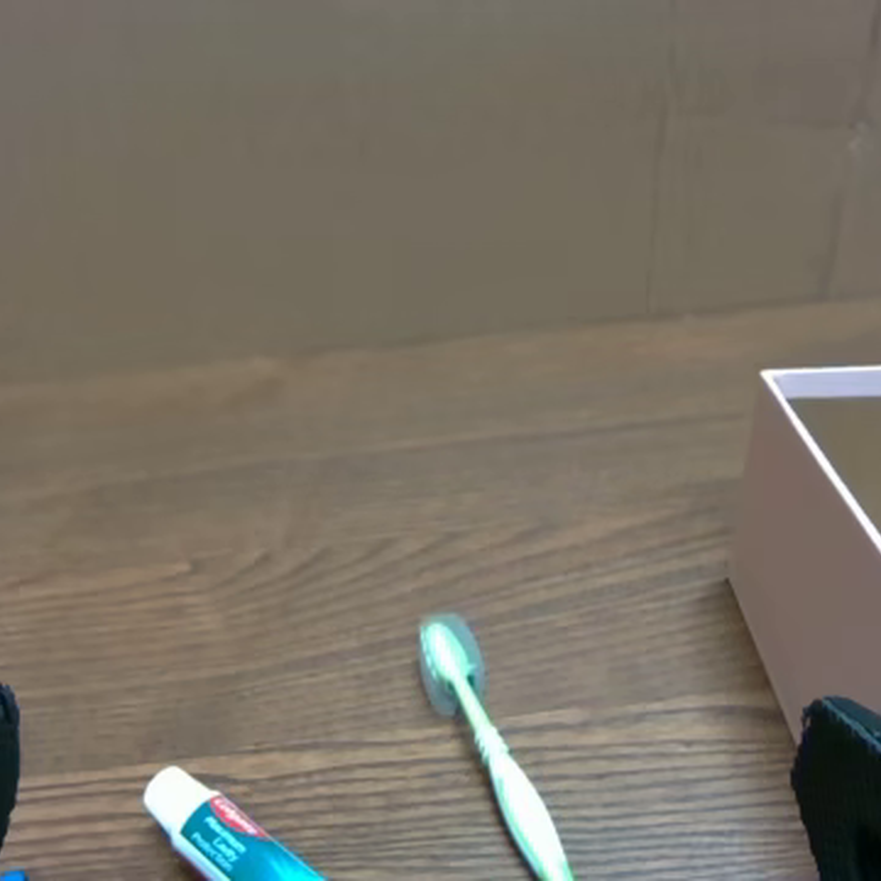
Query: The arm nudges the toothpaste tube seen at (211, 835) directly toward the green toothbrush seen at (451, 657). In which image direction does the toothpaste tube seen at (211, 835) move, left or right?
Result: Right.
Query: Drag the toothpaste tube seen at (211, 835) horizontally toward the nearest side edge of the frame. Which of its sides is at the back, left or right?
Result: Right.
